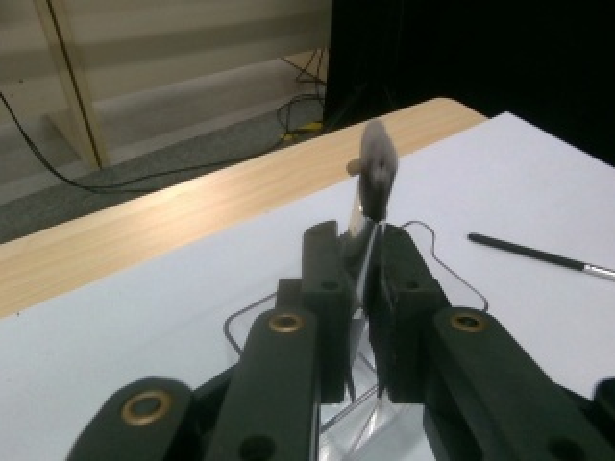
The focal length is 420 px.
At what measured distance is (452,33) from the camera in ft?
3.882

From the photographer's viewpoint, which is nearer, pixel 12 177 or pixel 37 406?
pixel 37 406

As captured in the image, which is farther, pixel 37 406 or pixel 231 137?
pixel 231 137

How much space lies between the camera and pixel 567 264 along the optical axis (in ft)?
1.189

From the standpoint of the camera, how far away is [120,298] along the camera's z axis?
0.298 m

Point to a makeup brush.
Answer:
[375,181]

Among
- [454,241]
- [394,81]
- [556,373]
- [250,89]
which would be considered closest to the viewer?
[556,373]

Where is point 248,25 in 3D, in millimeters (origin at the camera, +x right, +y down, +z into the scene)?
(-210, -732, 1490)

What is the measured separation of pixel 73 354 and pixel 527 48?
1146mm

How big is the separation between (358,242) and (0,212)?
4.999 ft

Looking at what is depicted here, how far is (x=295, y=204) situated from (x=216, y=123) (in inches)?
57.86

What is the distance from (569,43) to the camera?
927mm

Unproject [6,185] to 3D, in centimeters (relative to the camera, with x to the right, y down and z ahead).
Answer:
(-94.8, -14.2, 131.8)

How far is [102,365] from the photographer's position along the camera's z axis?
26.1cm

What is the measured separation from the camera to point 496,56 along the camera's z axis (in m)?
1.091

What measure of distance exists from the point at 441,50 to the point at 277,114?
2.713ft

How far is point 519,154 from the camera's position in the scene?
49.4 cm

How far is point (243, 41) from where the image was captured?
1.509 meters
